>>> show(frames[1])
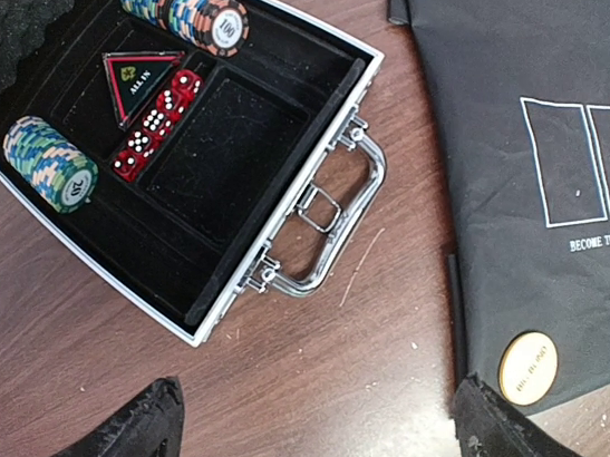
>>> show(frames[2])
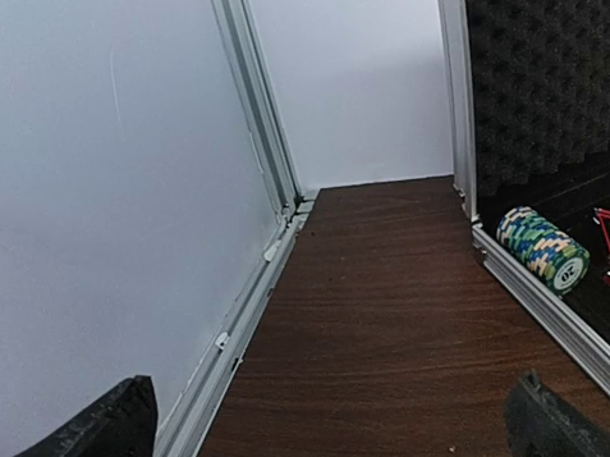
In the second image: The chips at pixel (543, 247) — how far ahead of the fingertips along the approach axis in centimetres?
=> 16.3 cm
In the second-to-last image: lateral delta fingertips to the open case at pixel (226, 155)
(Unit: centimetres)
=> 5.9 cm to the left
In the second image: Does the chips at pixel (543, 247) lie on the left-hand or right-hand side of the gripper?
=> Right
